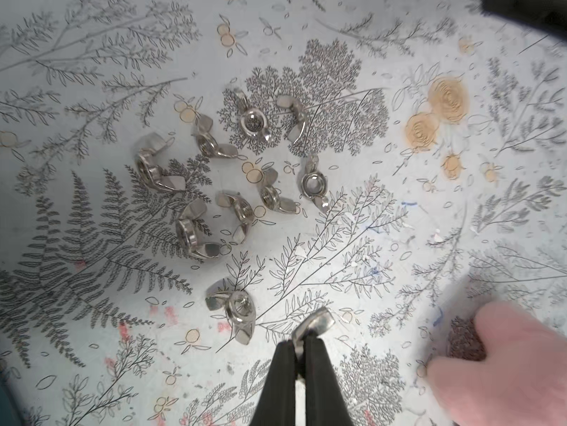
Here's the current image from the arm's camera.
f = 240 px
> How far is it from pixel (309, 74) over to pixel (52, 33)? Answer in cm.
Straight line: 16.9 cm.
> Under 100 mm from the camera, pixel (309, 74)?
Nope.
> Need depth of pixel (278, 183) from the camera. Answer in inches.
The camera is 6.8 in from pixel (278, 183).
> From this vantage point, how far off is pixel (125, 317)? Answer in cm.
15.4 cm or so.
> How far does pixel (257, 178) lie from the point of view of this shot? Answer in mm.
That's 171 mm.
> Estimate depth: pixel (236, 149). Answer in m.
Somewhere near 0.168 m.
